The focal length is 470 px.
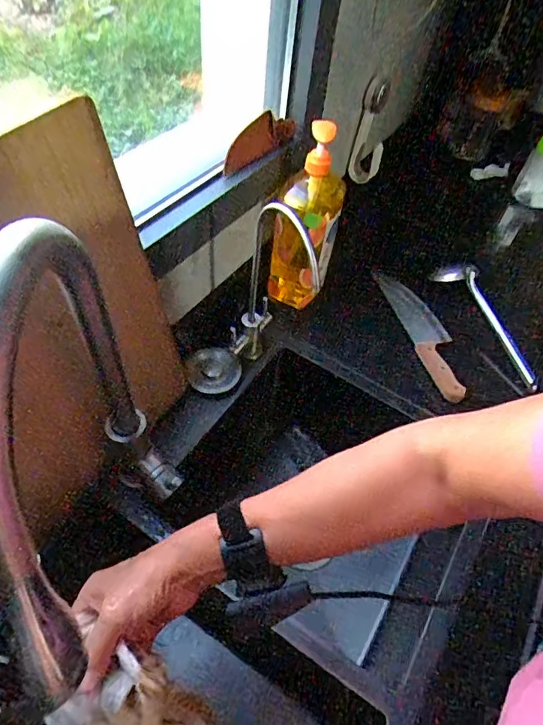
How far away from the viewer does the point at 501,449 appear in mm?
324

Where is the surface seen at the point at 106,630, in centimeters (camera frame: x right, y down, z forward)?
(-12.6, 20.5, 36.2)

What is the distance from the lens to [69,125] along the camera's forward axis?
0.373 meters

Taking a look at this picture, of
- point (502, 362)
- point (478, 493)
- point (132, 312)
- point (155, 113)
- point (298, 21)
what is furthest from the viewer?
point (155, 113)

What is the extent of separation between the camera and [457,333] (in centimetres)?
80.3

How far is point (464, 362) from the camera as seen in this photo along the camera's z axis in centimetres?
79.1

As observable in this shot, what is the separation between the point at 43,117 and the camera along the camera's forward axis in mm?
353

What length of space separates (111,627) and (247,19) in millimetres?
724

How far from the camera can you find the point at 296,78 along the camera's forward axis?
66.1 centimetres

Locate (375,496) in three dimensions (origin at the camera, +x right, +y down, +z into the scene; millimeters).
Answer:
(79, 102, 363)

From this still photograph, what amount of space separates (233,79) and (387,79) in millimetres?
238

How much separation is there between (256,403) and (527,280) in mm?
481

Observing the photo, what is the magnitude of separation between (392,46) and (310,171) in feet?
0.564

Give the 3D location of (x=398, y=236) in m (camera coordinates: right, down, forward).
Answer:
(0.200, -0.197, 0.746)

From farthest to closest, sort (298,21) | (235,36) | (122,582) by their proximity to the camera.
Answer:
(235,36), (298,21), (122,582)

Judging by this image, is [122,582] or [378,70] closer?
[122,582]

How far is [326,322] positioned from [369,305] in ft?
0.263

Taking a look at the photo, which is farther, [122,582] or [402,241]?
[402,241]

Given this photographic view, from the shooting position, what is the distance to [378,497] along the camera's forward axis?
363mm

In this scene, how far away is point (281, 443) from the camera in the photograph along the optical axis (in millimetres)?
757

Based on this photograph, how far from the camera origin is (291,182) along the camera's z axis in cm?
67.6

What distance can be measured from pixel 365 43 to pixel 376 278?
34.1cm

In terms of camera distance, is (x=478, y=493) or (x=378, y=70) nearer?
(x=478, y=493)
